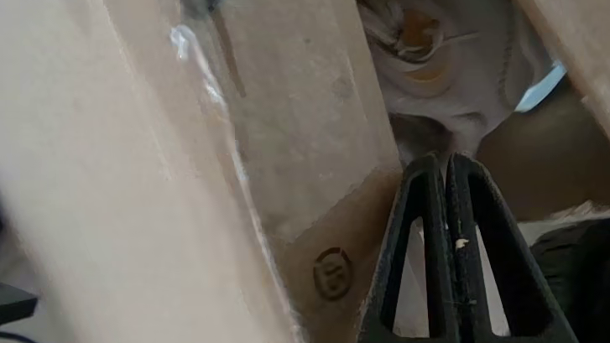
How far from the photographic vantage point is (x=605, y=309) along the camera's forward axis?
350 mm

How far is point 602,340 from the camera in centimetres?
33.7

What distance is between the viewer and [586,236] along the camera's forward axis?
378 millimetres

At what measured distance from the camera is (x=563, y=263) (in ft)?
1.211

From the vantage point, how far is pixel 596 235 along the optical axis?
38.1cm
